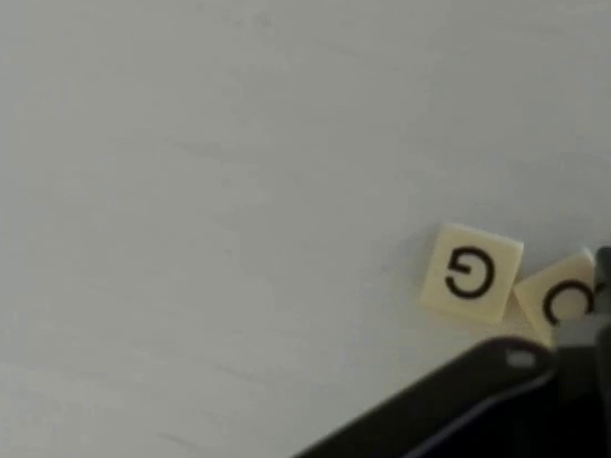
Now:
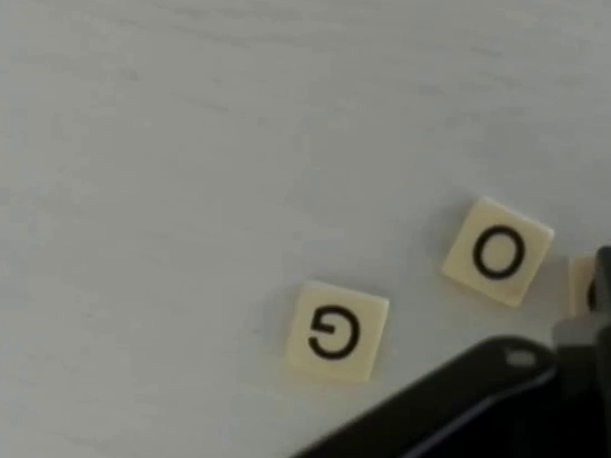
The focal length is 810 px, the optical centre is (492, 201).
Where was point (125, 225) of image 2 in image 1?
[270, 171]
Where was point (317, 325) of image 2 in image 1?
[454, 265]
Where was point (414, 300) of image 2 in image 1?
[543, 242]
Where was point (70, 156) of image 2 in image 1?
[218, 106]
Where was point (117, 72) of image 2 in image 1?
[261, 24]
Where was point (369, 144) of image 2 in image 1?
[499, 90]
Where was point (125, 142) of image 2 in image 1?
[269, 92]
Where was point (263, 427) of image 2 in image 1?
[400, 362]
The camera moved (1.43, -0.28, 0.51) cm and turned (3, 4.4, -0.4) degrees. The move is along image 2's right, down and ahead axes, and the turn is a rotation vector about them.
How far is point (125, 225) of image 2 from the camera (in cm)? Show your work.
In image 1: (270, 171)
Lens distortion: small
With the camera's turn undone = (270, 171) rotated by (-3, -4.4, 0.4) degrees = (202, 211)
Shift in x = 202 − 125 = 77 px
Pixels from centre = 202 − 492 = -290 px
Depth = (focal length × move right − pixels from centre × move ahead) / shift = (810 × 1.43 − (-290) × 0.51) / 77 = (1158.3 − (-147.9)) / 77 = 1306.2 / 77 = 17.0 cm
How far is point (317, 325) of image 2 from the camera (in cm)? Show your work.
In image 1: (454, 265)
Lens distortion: small
With the camera's turn undone = (454, 265) rotated by (-3, -4.4, 0.4) degrees = (390, 308)
Shift in x = 390 − 317 = 73 px
Pixels from centre = 390 − 492 = -102 px
Depth = (focal length × move right − pixels from centre × move ahead) / shift = (810 × 1.43 − (-102) × 0.51) / 73 = (1158.3 − (-52.02)) / 73 = 1210.32 / 73 = 16.6 cm
